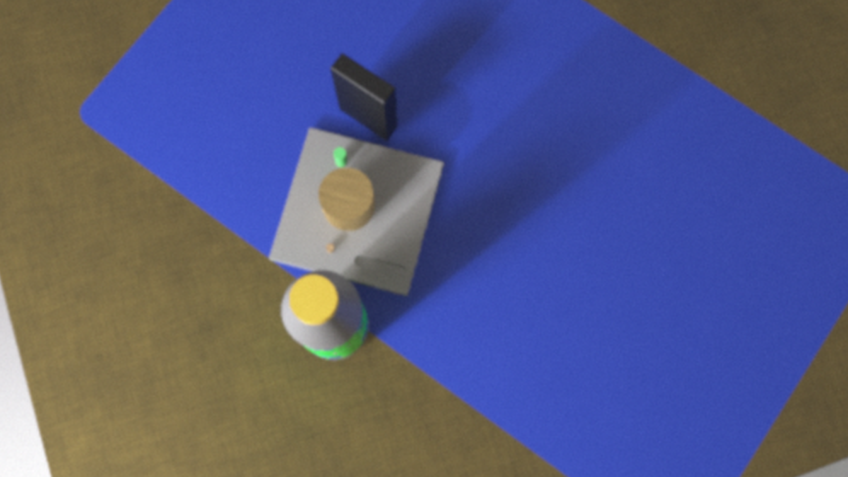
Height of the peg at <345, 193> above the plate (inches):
1.5
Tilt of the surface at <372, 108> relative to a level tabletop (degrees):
90
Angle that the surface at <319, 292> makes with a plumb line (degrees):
90
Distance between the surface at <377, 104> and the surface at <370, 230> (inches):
4.3
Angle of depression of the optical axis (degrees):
78
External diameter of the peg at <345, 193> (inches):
1.7
